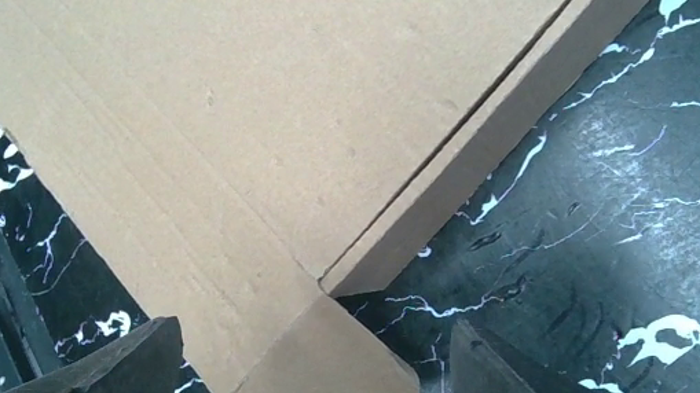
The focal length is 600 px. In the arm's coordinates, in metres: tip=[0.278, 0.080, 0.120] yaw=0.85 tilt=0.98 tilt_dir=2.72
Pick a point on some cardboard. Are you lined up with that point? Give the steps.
Cardboard: at (261, 87)
Spot straight below the gripper: (422, 313)
Gap right in the image ≈ -0.039 m
Gap up in the image ≈ 0.081 m
Image right, in the arm's axes = (cos(yaw), sin(yaw)) = (cos(0.85), sin(0.85)) = (0.660, 0.751)
Image up, in the arm's axes = (-sin(yaw), cos(yaw)) = (-0.751, 0.660)
Move = gap right * image right + gap up * image up = -0.039 * (0.660, 0.751) + 0.081 * (-0.751, 0.660) = (-0.087, 0.024) m
Target = tip + move = (0.278, 0.080) + (-0.087, 0.024) = (0.191, 0.104) m
Distance to move = sqrt((-0.087)^2 + 0.024^2) = 0.090 m
Lined up (within 0.02 m)? 0.090 >= 0.02, so no
